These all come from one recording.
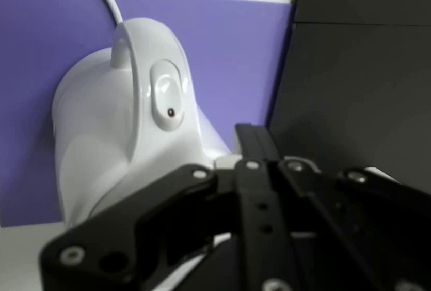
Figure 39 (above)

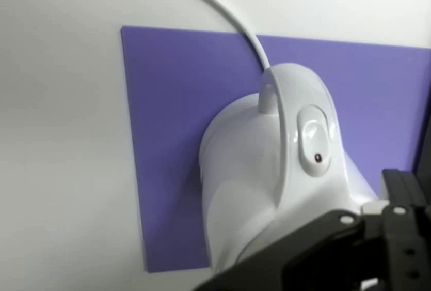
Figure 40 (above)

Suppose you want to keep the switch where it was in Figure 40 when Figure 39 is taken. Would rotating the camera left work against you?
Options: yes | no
no
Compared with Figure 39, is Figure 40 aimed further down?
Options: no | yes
no
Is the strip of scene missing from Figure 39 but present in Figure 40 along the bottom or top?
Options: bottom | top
top
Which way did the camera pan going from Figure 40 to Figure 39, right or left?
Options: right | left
right
